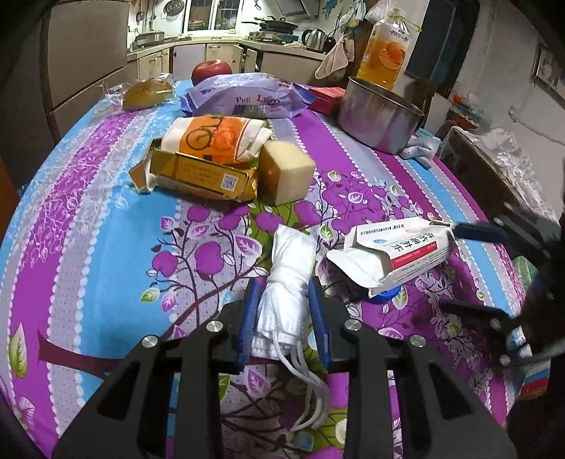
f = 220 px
Q1. I'd like to know which is nearer the camera: the purple wipes pack or point column 268, row 212.
A1. point column 268, row 212

Q2. how far between point column 410, row 237 and point column 296, row 68
I need it in inches.
A2. about 58.4 inches

Q3. Straight-line distance, point column 304, row 164 to point column 187, row 264 in inches?
A3. about 4.4 inches

Q4. At which pixel can you see a yellow box, and how far away, in inches?
A4. column 201, row 176, 5.8 inches

Q5. Estimate the distance from the camera to the rolled white face mask. I need it in inches.
A5. about 4.5 inches

Q6. Find an orange-print cloth. Give the pixel, then the depth in inches.
A6. column 215, row 136, 6.2 inches

